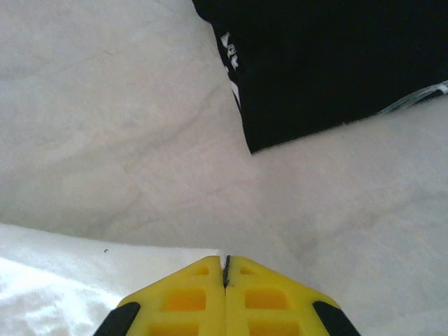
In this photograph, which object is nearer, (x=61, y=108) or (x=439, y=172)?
(x=439, y=172)

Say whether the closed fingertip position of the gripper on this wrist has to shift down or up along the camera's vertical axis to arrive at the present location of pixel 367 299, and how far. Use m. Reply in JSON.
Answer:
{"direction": "down", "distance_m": 0.047}

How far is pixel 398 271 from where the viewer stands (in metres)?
0.168

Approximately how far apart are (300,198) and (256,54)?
0.094 m

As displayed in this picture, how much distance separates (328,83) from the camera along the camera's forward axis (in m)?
0.144

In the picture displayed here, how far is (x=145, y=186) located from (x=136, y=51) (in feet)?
0.338

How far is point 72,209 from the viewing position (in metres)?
0.214

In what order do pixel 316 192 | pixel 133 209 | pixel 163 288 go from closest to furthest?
1. pixel 163 288
2. pixel 316 192
3. pixel 133 209

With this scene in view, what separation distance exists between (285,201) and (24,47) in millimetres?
248

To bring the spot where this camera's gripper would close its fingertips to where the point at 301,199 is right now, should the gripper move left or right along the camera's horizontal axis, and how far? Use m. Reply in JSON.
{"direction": "right", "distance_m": 0.052}

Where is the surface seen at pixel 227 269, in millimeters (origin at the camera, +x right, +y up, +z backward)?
(2, -29, -80)

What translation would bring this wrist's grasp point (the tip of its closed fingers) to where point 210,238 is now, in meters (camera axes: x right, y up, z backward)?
(-0.008, -0.014, -0.099)

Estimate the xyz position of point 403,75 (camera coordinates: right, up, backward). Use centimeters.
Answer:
(9.2, 4.7, -13.7)

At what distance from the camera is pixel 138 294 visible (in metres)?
0.067

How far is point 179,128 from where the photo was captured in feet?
0.656

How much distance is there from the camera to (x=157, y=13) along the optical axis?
20.7 centimetres

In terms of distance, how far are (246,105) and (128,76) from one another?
10.1cm

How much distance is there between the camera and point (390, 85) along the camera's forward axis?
0.457 ft

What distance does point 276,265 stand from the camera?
0.598ft

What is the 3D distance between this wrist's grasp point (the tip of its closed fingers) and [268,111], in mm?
104

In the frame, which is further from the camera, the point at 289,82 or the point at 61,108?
the point at 61,108

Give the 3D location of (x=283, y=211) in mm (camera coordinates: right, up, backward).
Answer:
(42, -28, -183)

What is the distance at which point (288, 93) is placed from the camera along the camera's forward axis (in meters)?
0.155

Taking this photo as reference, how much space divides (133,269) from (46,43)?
0.196 meters

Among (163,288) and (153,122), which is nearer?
(163,288)

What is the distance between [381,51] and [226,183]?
0.117m

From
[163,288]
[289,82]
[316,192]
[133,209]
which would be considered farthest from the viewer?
[133,209]
